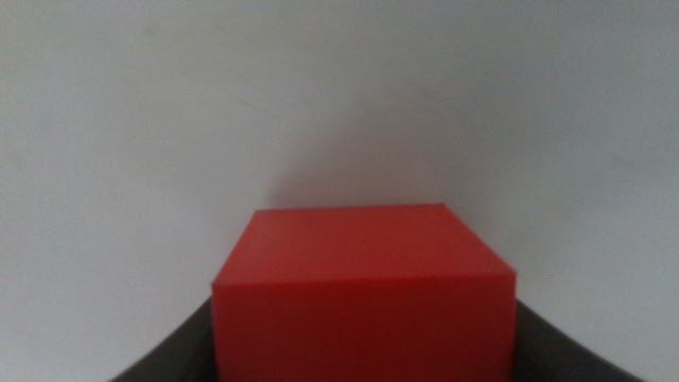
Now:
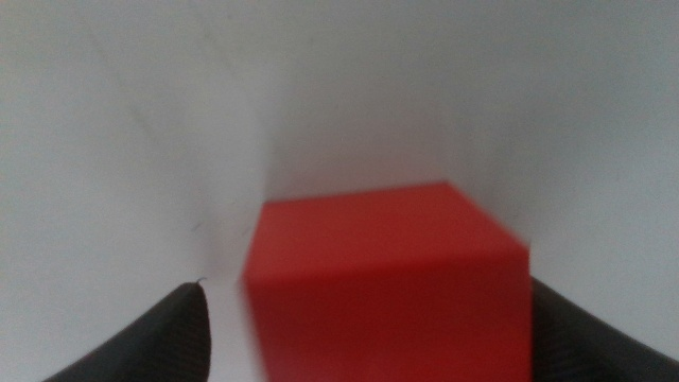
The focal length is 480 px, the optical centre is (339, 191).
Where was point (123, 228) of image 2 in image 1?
[639, 311]
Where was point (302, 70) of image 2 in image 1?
out of view
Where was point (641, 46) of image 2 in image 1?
out of view
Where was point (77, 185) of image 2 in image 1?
[619, 272]
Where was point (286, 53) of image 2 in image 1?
out of view
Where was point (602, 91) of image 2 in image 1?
out of view
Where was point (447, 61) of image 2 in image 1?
out of view
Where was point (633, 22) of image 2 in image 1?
out of view
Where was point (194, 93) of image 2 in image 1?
out of view
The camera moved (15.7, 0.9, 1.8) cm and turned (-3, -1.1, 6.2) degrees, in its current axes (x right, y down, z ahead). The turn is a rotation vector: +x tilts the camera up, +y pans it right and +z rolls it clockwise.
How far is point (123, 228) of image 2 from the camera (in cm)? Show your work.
Same point in image 1: (639, 311)
Lens distortion: small
Corrected for the turn = (639, 311) rotated by (3, 1.1, -6.2) degrees = (659, 252)
Shift in x = 659 - 123 = 536 px
Pixels from centre = 659 - 339 = 320 px
Depth = (focal length * move right - pixels from centre * move ahead) / shift = (480 * 15.7 - 320 * 1.8) / 536 = (7536 - 576) / 536 = 6960 / 536 = 13.0 cm
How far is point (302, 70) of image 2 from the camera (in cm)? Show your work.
Same point in image 1: out of view, so can't triangulate
Depth: about 12.5 cm
